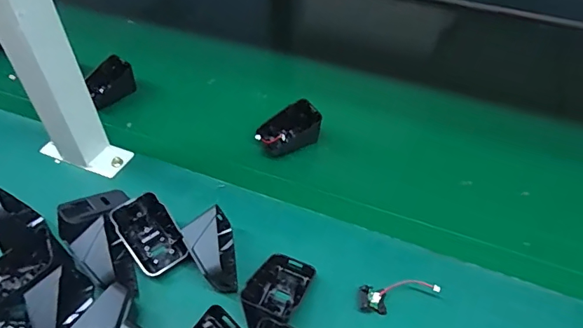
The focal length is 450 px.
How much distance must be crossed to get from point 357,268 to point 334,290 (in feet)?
0.10

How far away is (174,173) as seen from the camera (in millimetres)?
506

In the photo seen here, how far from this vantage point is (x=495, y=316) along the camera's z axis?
1.219 feet

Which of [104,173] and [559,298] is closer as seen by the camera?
[559,298]

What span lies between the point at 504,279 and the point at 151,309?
0.31 meters

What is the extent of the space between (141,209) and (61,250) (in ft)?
0.25

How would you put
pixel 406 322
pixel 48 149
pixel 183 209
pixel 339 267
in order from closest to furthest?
pixel 406 322 → pixel 339 267 → pixel 183 209 → pixel 48 149

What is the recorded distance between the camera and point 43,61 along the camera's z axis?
0.43m

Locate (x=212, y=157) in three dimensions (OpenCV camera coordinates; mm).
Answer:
(-108, -9, 624)

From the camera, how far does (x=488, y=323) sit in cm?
36.7

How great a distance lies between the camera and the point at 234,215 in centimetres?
46.4

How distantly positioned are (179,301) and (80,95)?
0.24 m

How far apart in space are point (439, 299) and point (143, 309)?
25.4 cm

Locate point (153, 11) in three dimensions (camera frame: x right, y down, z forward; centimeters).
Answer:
(-31.9, -35.4, 105.2)

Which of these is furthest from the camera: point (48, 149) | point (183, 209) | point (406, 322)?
point (48, 149)

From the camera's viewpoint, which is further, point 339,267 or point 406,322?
point 339,267

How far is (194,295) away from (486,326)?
0.25m

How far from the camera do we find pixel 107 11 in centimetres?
103.7

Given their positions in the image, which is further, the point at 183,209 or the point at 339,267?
the point at 183,209

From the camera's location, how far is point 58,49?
42.9cm

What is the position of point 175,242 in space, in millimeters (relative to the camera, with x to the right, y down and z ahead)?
(-110, 74, 428)

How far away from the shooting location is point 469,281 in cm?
39.6

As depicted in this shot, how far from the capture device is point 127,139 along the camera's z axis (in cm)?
56.6
